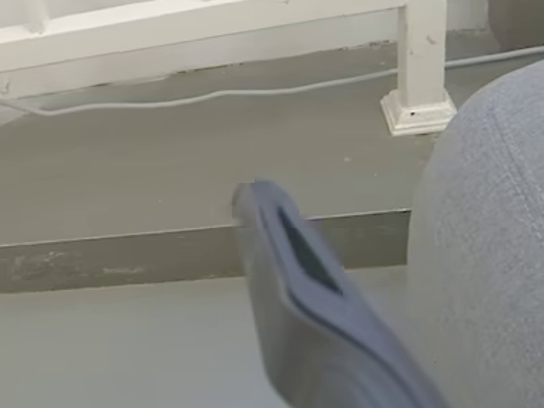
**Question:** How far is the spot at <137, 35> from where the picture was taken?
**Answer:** I'd estimate 71.8 cm.

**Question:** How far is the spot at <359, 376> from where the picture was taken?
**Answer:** I'd estimate 8.3 cm.

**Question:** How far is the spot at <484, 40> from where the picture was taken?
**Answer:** I'd estimate 94.7 cm.

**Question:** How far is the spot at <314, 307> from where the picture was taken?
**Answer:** I'd estimate 8.9 cm.

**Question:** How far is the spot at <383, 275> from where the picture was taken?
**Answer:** I'd estimate 74.9 cm.

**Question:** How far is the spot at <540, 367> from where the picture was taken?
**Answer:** I'd estimate 31.2 cm.

